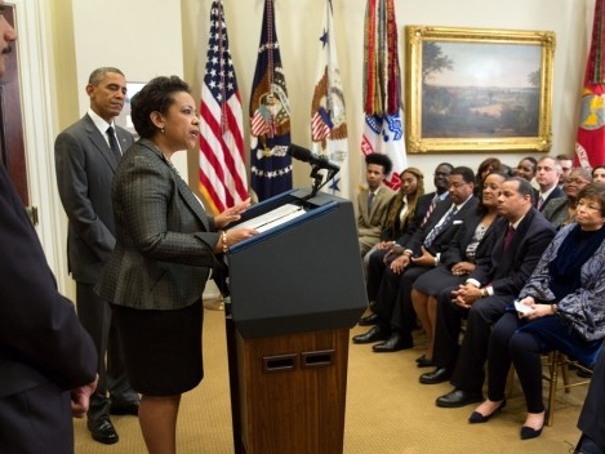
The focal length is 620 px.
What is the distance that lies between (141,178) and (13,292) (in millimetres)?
895

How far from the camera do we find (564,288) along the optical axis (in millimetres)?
3128

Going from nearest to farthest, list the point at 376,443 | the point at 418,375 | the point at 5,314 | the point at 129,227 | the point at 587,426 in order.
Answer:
1. the point at 5,314
2. the point at 129,227
3. the point at 587,426
4. the point at 376,443
5. the point at 418,375

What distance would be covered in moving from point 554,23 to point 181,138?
18.6 ft

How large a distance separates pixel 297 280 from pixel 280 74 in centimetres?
403

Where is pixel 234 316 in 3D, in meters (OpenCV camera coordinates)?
(-0.20, 0.26, 1.79)

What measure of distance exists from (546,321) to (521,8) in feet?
14.4

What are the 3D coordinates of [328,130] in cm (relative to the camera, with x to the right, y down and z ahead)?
(24, -88, 576)

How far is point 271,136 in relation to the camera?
5.63 meters

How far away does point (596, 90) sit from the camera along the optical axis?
6.36 metres

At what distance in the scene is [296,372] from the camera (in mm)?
1940

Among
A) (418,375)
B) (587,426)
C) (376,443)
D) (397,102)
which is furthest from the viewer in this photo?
(397,102)

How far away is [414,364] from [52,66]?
130 inches

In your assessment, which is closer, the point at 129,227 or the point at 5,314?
the point at 5,314

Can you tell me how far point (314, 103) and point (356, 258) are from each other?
13.5 feet

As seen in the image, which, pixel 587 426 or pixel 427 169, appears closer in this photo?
pixel 587 426

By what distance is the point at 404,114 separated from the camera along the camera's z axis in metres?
6.19

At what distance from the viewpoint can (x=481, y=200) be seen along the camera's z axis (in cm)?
428

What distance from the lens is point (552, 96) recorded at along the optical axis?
260 inches

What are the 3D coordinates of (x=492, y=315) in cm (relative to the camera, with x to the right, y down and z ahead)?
(103, 48, 333)

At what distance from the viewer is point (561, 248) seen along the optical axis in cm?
313

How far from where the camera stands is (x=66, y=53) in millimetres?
4569

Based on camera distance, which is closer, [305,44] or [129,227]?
[129,227]
